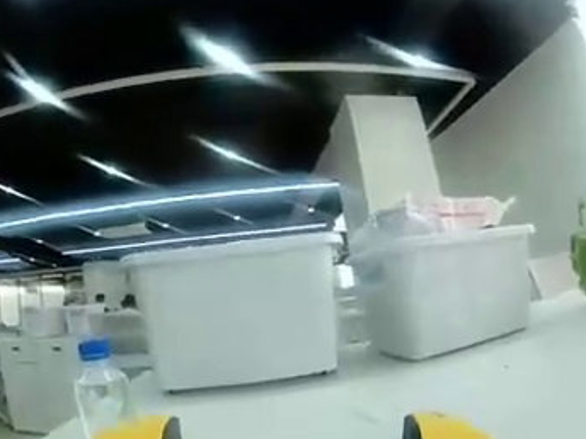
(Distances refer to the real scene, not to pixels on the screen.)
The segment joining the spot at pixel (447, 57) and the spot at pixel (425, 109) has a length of 0.93 meters.
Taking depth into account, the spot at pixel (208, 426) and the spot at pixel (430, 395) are 0.31 meters apart.
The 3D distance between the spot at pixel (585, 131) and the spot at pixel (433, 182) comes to 1.43 meters.
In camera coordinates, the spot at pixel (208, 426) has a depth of 0.42 meters.
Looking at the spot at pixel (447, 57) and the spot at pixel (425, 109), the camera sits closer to the spot at pixel (447, 57).
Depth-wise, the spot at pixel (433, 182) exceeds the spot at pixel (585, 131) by 0.98 meters.
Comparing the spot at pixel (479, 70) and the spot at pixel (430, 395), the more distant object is the spot at pixel (479, 70).
